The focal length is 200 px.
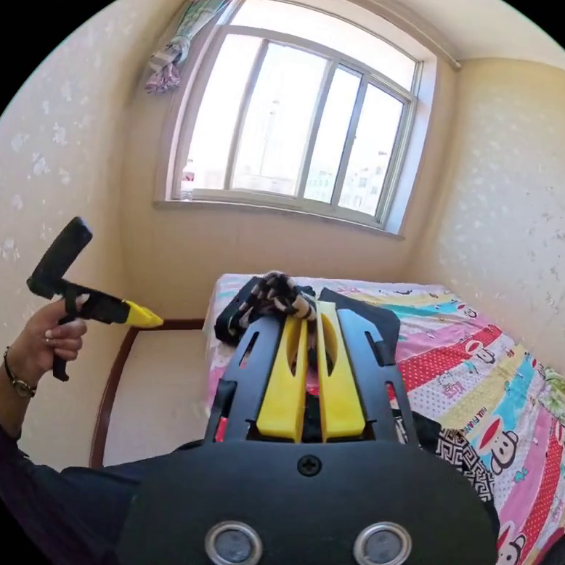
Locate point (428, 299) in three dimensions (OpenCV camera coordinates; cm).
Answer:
(120.9, 11.2, 142.9)

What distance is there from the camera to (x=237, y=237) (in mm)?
1815

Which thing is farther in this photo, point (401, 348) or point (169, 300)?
point (169, 300)

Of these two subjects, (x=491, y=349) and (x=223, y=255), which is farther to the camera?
(x=223, y=255)

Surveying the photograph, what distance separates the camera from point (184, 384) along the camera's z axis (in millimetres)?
1429

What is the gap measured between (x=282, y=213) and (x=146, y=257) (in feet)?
4.237

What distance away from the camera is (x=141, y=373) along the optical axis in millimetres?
1426

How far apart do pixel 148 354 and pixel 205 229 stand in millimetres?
1233

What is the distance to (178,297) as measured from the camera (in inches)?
74.63

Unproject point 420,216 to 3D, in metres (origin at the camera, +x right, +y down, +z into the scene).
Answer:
(1.608, -0.845, 2.053)

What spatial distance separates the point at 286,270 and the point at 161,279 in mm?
1209

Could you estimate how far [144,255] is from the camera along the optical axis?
1.655 m

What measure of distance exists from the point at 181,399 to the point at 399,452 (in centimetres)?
171.8

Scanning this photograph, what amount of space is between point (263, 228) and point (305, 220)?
0.391 m

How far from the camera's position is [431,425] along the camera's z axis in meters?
0.428

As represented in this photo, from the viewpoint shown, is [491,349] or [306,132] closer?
[491,349]

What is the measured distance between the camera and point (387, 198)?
215.4 cm

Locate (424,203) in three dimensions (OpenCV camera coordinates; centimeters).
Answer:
(164.5, -100.5, 199.4)

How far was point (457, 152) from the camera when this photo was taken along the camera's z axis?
1.589m

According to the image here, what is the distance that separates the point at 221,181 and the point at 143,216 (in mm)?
756

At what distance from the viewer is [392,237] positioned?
2.110 metres
